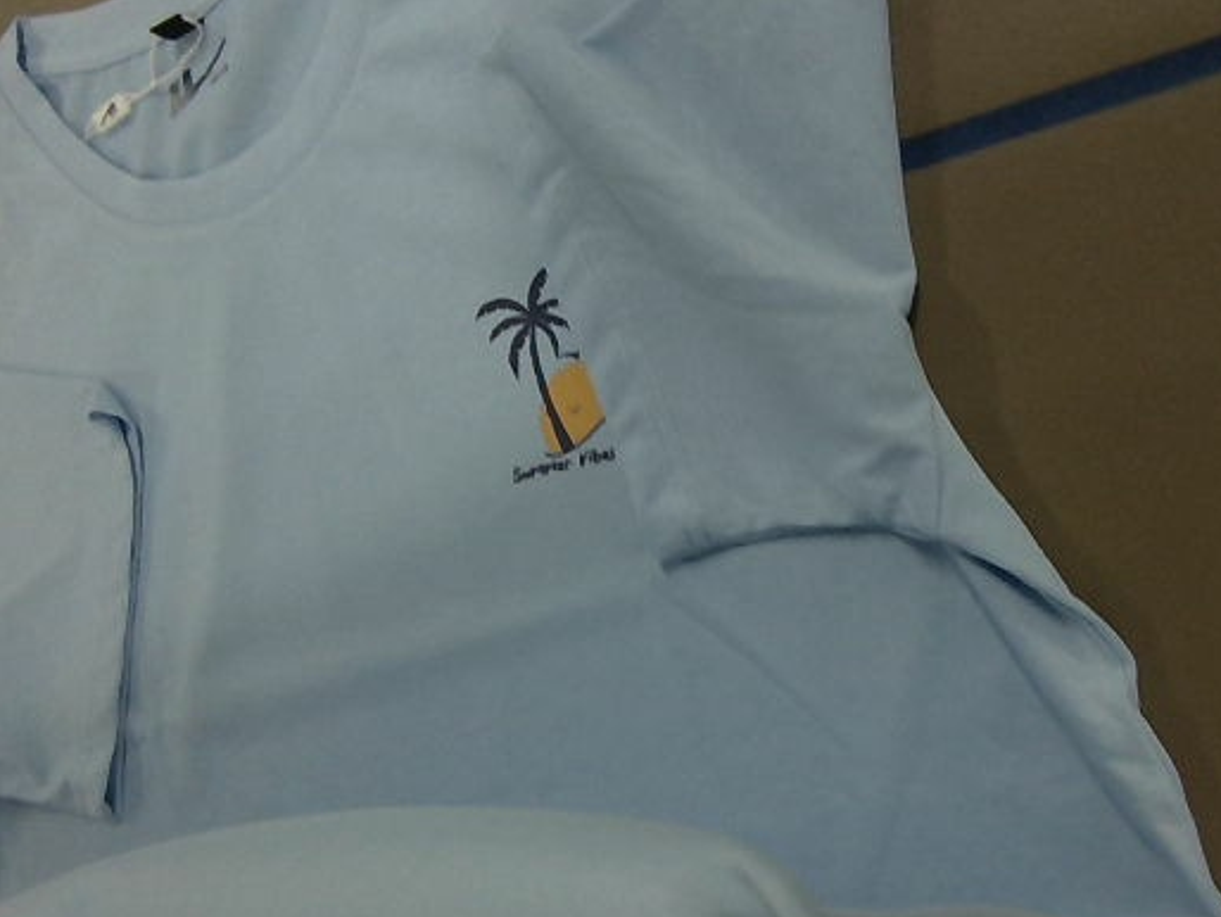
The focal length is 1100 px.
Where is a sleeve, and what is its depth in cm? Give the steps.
Position in the image: (51, 466)
Opposite edges: (51, 376), (51, 806)
Apparent size = 806 − 376 = 430 px
Real size ≈ 18.1 cm
Depth = focal length × real size / apparent size = 1100 × 18.1 / 430 = 46.3 cm
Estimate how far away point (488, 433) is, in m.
0.379
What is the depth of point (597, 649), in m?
0.367
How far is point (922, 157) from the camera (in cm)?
32.8
